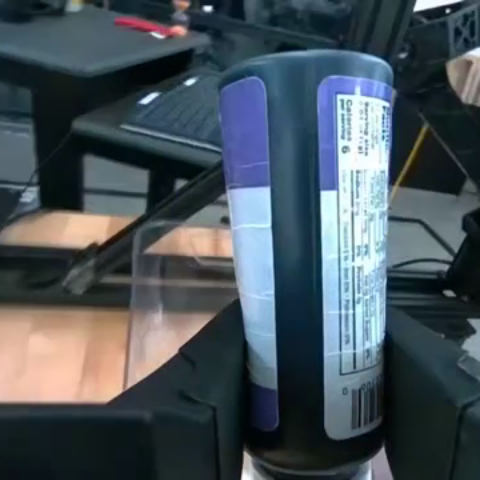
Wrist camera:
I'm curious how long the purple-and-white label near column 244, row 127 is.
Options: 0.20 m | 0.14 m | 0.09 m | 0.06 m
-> 0.06 m
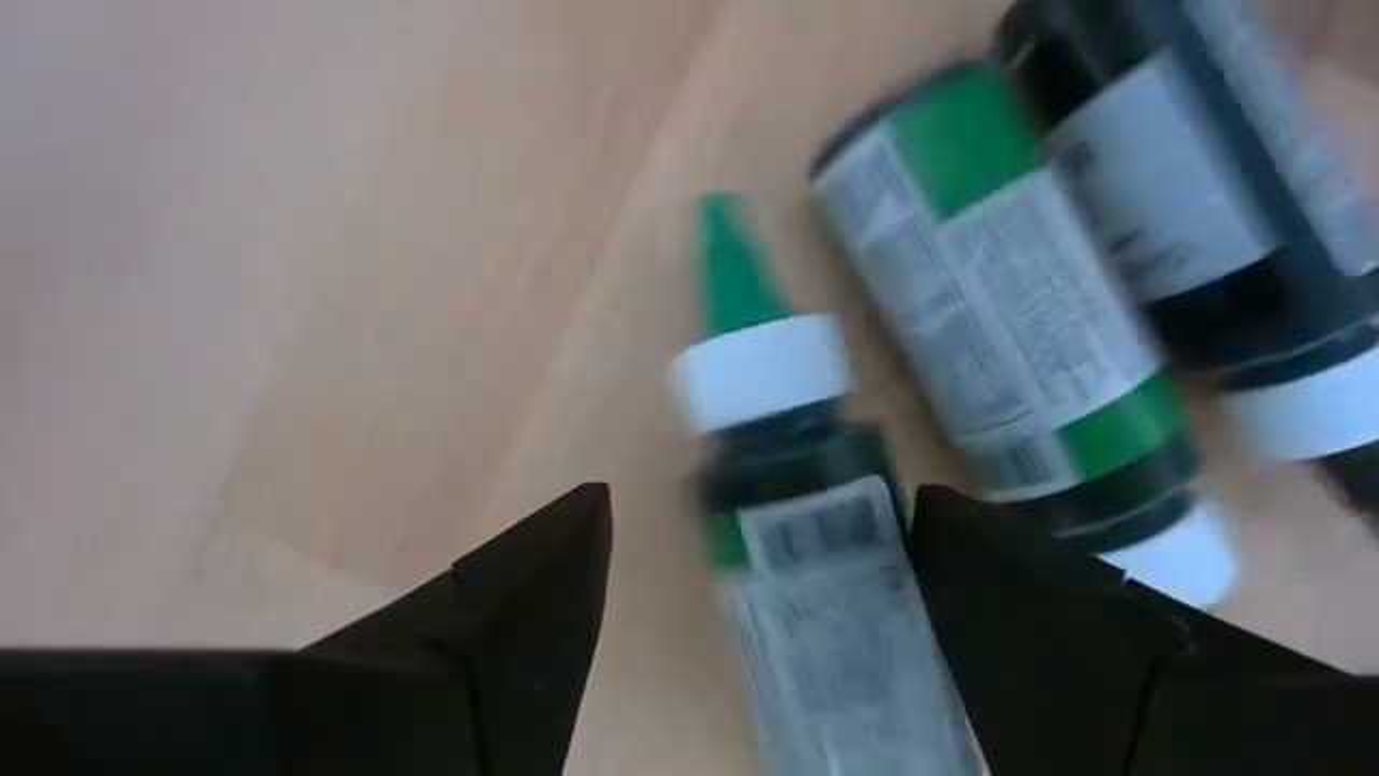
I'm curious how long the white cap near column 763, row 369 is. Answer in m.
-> 0.03 m.
